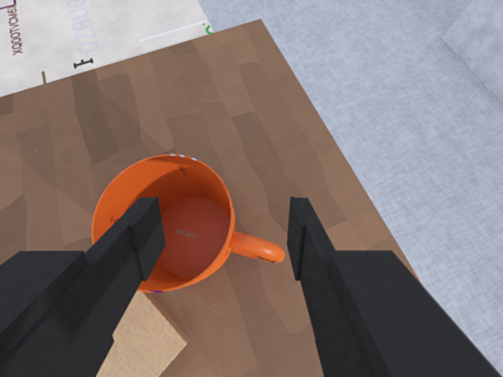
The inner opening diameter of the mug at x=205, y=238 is 2.9 inches.
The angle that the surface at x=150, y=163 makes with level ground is 89 deg.
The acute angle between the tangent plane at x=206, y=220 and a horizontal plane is 0 deg.
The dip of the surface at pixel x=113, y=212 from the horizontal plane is 89 deg.
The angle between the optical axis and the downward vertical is 19 deg.
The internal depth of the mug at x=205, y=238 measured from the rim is 2.8 inches.
